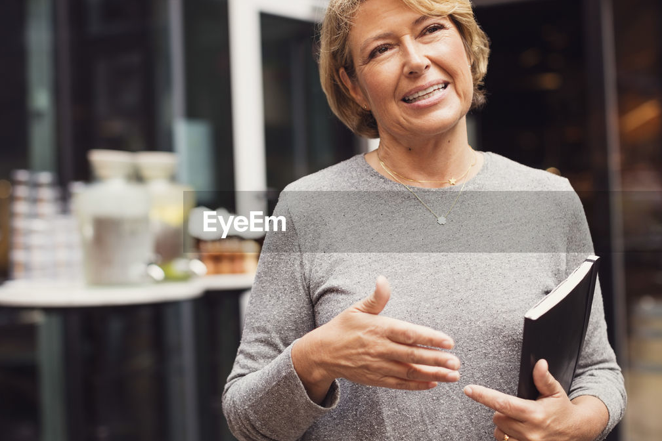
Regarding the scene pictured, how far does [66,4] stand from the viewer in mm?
3167

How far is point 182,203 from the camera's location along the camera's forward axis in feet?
7.65

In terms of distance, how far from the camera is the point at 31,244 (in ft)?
7.57

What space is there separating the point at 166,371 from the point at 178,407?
0.59 ft

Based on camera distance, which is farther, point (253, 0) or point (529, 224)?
point (253, 0)

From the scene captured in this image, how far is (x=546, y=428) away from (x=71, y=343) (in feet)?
8.67

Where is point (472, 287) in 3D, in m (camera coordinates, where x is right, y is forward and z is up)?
(0.19, 0.96, -0.09)

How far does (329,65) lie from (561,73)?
5480 millimetres

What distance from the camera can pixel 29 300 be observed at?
6.38 feet

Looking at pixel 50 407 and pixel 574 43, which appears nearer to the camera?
pixel 50 407

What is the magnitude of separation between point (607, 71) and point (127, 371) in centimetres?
249

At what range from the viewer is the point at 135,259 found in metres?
2.13

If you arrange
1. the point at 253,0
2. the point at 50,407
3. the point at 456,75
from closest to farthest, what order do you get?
the point at 456,75, the point at 253,0, the point at 50,407

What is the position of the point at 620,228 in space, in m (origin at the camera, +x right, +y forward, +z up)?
(1.40, 3.55, -0.04)

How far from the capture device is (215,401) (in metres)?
2.67

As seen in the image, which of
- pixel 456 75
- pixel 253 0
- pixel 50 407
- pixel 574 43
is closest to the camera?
pixel 456 75

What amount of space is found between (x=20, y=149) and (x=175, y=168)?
710 mm

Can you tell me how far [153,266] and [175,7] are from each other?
1530 mm

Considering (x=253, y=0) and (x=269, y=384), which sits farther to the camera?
(x=253, y=0)

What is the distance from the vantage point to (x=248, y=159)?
6.96 ft

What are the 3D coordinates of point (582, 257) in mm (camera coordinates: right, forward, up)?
(350, 1019, -52)

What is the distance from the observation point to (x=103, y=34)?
10.6 ft

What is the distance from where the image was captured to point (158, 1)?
3288mm
